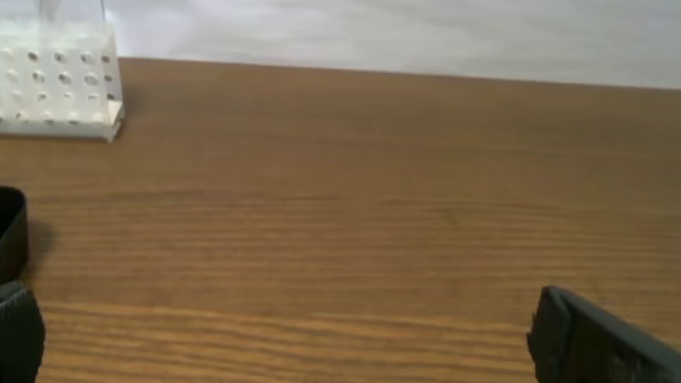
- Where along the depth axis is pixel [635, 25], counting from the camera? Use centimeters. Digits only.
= 63.2
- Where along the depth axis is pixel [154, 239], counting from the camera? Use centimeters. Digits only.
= 34.9
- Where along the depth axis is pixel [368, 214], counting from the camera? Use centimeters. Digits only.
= 40.3
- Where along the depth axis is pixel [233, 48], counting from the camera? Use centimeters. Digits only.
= 60.2
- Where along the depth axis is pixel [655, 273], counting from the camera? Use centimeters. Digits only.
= 39.0
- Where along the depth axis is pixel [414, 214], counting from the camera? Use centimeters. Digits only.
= 41.1
